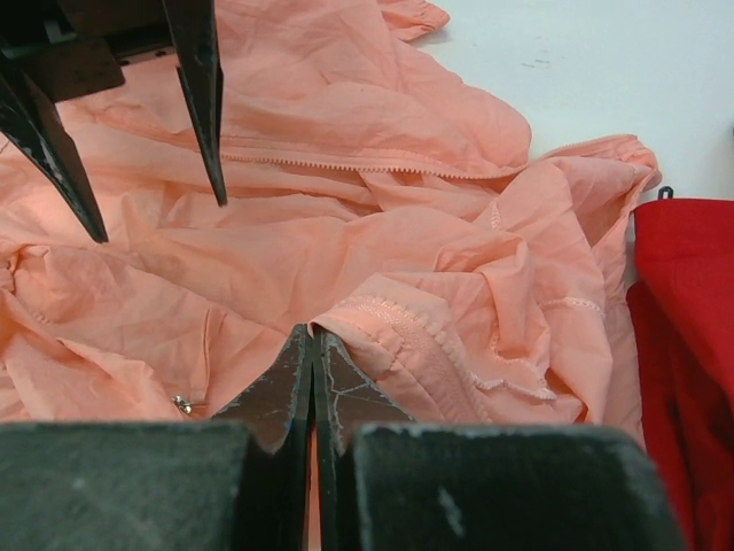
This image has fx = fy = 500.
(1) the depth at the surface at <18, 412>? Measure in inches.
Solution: 8.5 inches
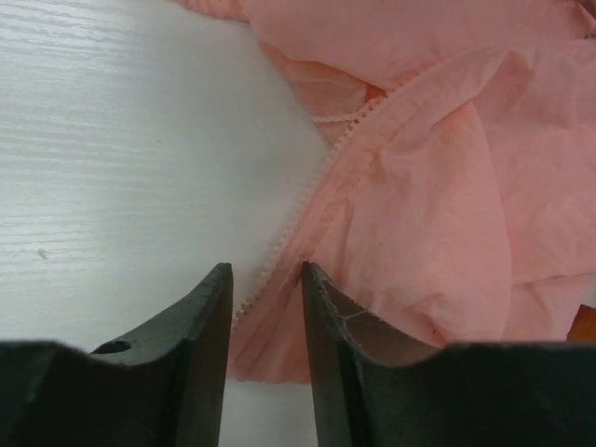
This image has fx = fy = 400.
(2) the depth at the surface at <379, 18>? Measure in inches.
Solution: 5.5 inches
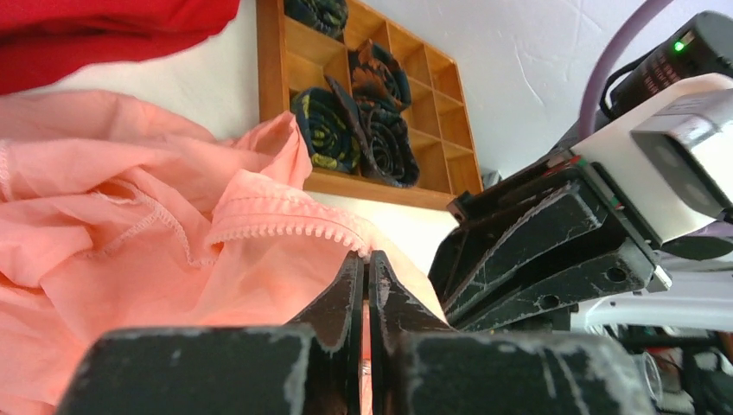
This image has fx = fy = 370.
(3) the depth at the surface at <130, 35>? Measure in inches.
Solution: 11.4 inches
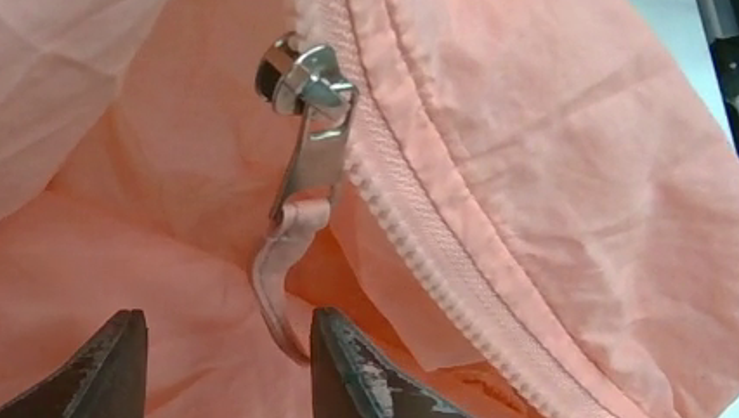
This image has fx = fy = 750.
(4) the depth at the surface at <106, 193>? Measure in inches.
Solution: 7.7 inches
